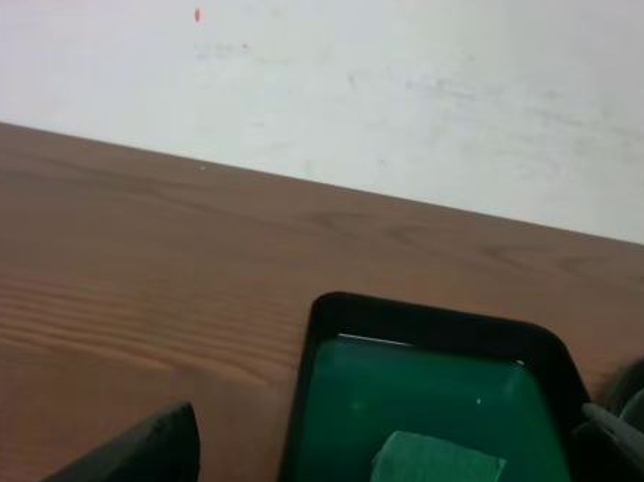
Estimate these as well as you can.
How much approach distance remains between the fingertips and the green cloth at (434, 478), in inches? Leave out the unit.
3.8
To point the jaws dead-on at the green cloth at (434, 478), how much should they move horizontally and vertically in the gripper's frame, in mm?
right 27, then down 134
